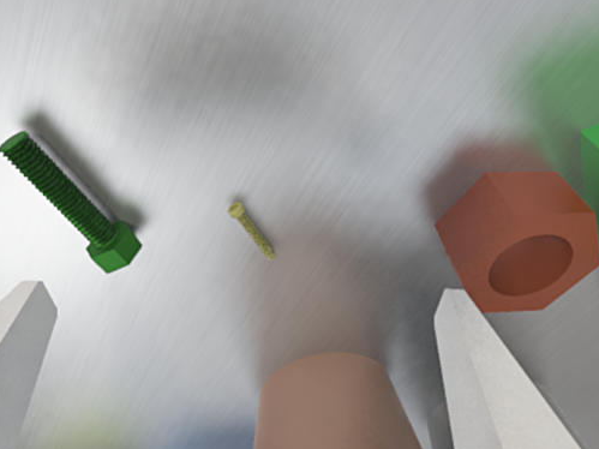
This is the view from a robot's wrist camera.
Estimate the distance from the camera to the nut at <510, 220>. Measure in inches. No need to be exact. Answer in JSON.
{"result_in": 5}

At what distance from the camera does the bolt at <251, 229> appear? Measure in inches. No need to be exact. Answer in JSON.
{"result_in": 6}

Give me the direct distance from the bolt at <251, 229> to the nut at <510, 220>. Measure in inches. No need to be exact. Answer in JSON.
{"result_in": 3}

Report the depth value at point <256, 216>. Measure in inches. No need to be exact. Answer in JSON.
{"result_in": 6}

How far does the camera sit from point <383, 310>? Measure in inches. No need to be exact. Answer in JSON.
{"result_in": 7}

